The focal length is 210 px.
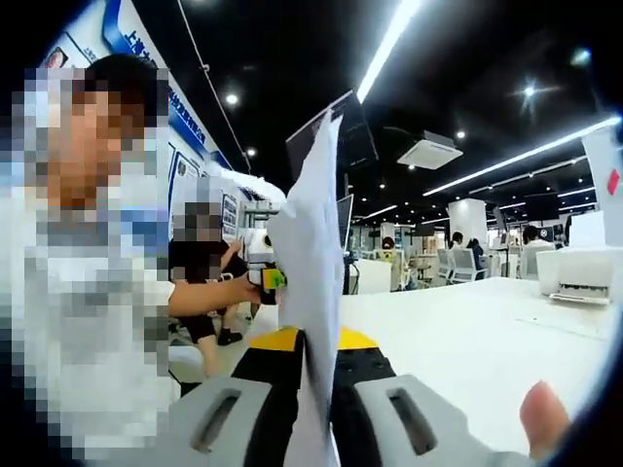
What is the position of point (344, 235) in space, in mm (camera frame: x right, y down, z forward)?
(130, -3, 847)

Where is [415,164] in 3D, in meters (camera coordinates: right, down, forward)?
(1.962, -1.377, 3.411)

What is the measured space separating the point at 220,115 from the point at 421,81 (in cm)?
282.9

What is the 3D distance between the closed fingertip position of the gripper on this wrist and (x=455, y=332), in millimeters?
338

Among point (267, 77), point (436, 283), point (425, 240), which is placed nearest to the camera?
point (267, 77)

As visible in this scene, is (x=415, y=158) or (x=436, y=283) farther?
(x=436, y=283)

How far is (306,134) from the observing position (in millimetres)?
1027

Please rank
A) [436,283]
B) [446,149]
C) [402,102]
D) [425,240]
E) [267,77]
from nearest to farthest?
[267,77] < [402,102] < [446,149] < [436,283] < [425,240]

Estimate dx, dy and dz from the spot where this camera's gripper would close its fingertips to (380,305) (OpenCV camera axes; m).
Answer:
(0.180, 0.142, 0.411)

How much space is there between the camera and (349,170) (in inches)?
34.05

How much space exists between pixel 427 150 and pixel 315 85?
6.747 feet

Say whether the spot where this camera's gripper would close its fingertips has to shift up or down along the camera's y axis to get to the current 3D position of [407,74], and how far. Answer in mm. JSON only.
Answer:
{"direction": "up", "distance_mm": 1965}

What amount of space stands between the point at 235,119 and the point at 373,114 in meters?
2.116

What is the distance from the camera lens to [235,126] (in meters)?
2.880

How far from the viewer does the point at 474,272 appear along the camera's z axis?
223.6cm

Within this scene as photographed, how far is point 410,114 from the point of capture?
93.96 inches

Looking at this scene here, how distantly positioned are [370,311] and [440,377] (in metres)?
0.316

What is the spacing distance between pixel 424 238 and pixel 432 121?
3065 mm

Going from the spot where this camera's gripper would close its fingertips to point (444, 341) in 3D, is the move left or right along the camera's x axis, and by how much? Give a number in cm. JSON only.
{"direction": "right", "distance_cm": 22.0}

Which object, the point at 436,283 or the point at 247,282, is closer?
the point at 247,282

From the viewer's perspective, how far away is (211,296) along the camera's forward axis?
0.395 metres

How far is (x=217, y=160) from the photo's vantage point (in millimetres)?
2964

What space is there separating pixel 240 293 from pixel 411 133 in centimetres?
354.1

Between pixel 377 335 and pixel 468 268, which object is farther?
pixel 468 268

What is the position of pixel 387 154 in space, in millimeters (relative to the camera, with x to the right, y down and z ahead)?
(1488, -1635, 3637)

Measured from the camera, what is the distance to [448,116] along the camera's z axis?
7.167ft

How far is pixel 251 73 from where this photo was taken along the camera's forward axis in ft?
5.884
